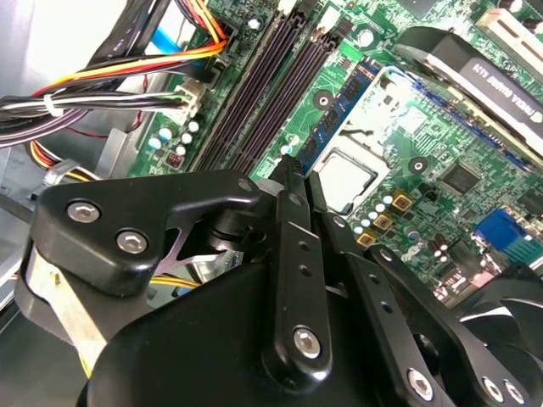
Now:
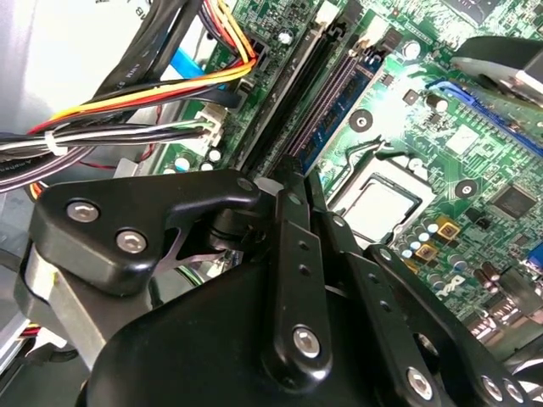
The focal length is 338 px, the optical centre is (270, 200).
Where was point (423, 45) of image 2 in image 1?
[376, 34]
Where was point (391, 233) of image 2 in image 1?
[351, 204]
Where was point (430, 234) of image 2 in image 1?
[386, 205]
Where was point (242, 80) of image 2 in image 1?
[217, 60]
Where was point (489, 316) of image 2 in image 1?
[442, 285]
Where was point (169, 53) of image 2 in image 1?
[150, 32]
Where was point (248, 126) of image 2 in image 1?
[223, 102]
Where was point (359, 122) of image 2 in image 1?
[321, 101]
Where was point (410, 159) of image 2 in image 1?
[367, 136]
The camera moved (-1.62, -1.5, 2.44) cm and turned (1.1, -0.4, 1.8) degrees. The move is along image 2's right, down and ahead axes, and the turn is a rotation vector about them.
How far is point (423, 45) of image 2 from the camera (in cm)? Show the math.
In image 1: (376, 34)
Lens distortion: small
Corrected for the turn = (376, 34) rotated by (-1.1, 0.4, -1.8) degrees = (372, 38)
Parallax in x = 372 - 423 = -51 px
Pixels from centre = 372 - 270 = 102 px
Depth = (focal length × move right - pixels from centre × move ahead) / parallax = (338 × (-1.62) - 102 × 2.44) / (-51) = (-547.56 - 248.88) / (-51) = -796.44 / (-51) = 15.6 cm
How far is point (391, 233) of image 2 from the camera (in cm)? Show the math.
In image 1: (351, 204)
Lens distortion: small
Corrected for the turn = (351, 204) rotated by (-1.1, 0.4, -1.8) degrees = (354, 208)
Parallax in x = 354 - 391 = -37 px
Pixels from centre = 354 - 270 = 84 px
Depth = (focal length × move right - pixels from centre × move ahead) / parallax = (338 × (-1.62) - 84 × 2.44) / (-37) = (-547.56 - 204.96) / (-37) = -752.52 / (-37) = 20.3 cm
